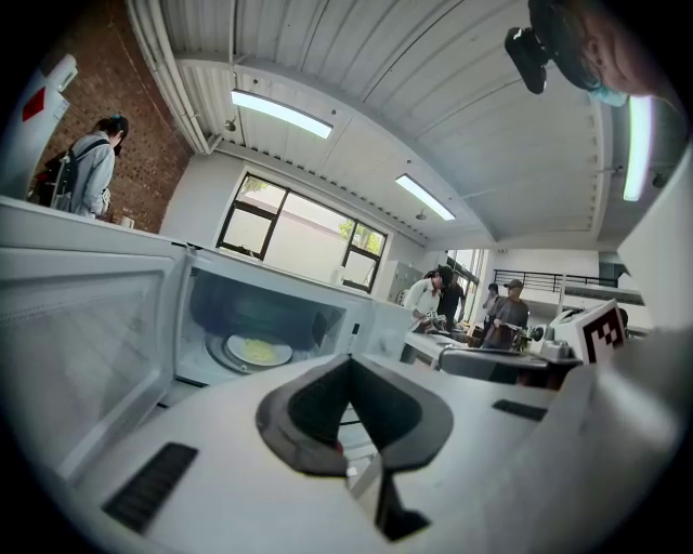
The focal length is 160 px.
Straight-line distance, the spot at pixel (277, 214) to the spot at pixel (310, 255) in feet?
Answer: Approximately 3.3 feet.
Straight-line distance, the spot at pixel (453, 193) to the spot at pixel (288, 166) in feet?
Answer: Approximately 9.0 feet.
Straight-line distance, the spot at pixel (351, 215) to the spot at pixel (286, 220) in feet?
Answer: Approximately 4.6 feet.
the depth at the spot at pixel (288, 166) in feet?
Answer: It's roughly 8.4 feet from the lens.
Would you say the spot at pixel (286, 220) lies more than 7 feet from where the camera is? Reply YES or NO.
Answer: YES
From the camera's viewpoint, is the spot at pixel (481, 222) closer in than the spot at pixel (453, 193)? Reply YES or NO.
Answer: NO
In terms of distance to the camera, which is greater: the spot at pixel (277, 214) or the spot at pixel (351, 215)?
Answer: The spot at pixel (351, 215) is the farther one.
